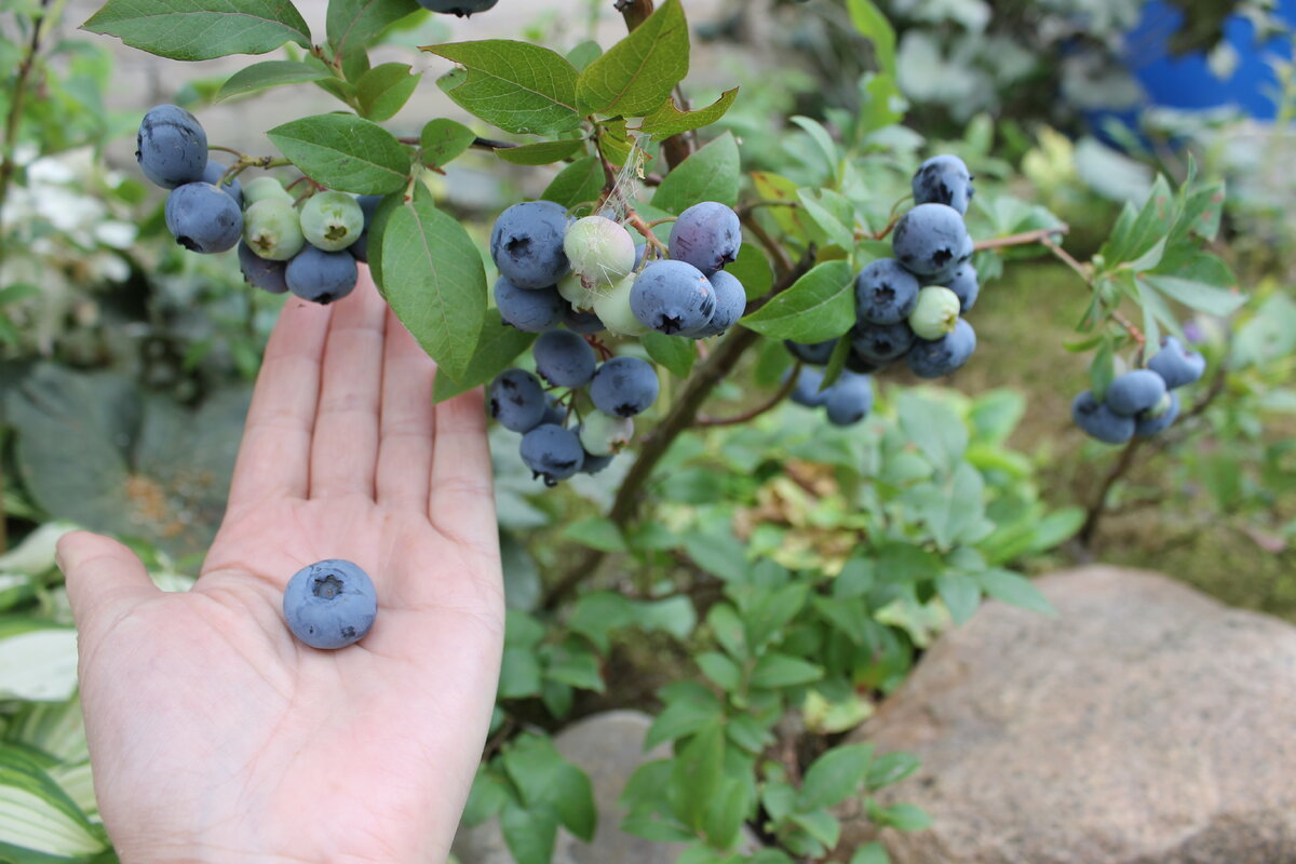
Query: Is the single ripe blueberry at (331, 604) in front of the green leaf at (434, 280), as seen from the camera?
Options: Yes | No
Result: No
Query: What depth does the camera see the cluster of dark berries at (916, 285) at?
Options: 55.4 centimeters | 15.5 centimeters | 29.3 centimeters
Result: 29.3 centimeters
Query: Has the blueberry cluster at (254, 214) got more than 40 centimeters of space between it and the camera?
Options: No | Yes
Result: No
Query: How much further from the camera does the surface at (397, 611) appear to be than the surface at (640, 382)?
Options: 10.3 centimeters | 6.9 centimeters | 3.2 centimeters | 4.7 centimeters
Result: 4.7 centimeters
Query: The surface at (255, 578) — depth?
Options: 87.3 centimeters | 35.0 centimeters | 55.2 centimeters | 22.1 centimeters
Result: 35.0 centimeters
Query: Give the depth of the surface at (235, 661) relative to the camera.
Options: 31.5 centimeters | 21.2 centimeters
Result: 31.5 centimeters
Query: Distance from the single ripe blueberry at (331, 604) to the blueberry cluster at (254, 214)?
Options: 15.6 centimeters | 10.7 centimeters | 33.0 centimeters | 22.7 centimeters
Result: 10.7 centimeters
